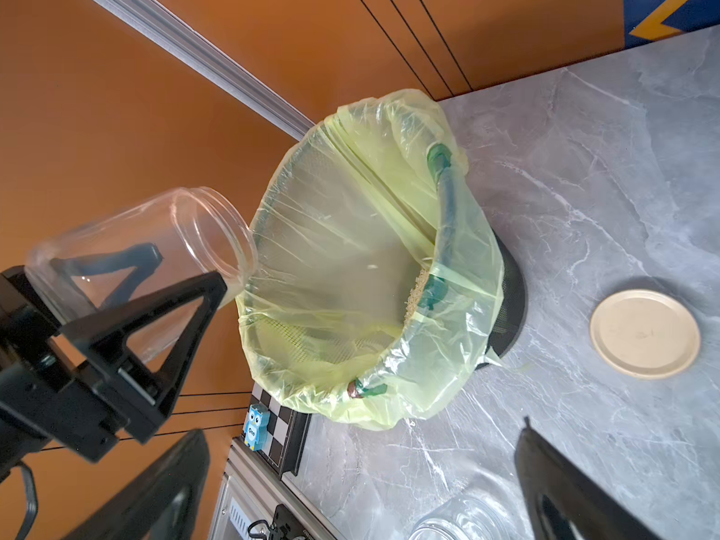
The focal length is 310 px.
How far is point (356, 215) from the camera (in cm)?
36.5
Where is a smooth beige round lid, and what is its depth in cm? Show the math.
Pixel: (644, 328)
Edge pixels: (631, 375), (659, 293)
Size in the image = √((659 − 631)² + (375 − 293)²) = 87 px
True size ≈ 7.9 cm
Distance = focal length × true size / size in the image = 310 × 7.9 / 87 = 28.1 cm
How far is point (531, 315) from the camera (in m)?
0.39
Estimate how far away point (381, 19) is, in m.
0.46
